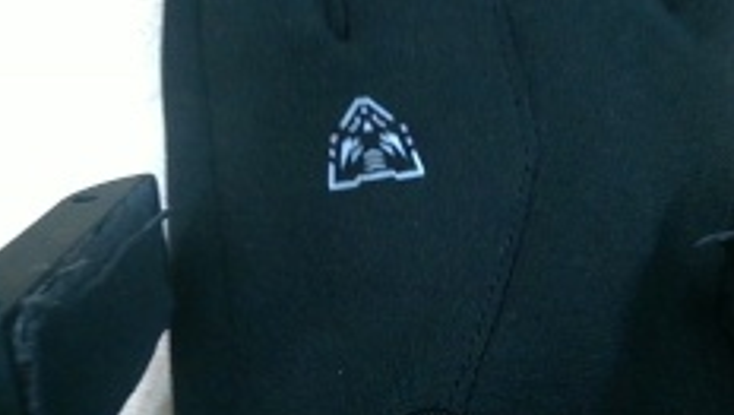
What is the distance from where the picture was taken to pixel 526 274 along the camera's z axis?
0.341 ft

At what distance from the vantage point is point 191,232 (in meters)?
0.11

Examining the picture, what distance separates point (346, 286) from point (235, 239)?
0.061ft

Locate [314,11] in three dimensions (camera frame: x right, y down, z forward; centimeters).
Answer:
(-0.9, -3.5, 12.5)

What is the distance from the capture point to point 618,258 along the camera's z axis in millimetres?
106

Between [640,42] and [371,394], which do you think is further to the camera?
[640,42]

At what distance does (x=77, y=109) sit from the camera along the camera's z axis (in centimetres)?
12.8

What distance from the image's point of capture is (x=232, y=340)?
0.329 ft

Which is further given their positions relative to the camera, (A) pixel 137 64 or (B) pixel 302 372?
(A) pixel 137 64

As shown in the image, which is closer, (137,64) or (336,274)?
(336,274)

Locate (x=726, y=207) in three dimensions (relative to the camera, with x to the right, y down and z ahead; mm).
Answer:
(60, 0, 113)

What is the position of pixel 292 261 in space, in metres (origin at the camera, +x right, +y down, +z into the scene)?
(-0.011, 0.008, 0.104)

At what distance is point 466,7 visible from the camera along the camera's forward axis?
4.97 inches

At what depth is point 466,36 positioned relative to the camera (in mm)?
123

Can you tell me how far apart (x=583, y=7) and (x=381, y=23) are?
0.04m

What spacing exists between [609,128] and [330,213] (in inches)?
1.96

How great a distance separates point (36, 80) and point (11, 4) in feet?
0.06

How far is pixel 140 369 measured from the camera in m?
0.09

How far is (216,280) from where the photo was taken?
10.3 centimetres

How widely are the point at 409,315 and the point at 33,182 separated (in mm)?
70
